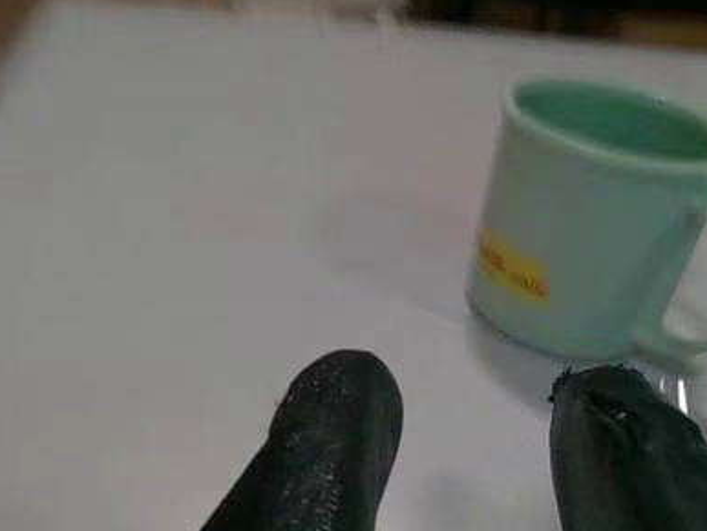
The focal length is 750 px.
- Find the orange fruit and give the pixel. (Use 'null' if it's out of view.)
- null
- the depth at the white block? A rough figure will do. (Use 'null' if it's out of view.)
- null
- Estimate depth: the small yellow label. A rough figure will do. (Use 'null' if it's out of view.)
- 26 cm.
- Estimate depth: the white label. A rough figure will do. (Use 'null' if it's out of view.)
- null
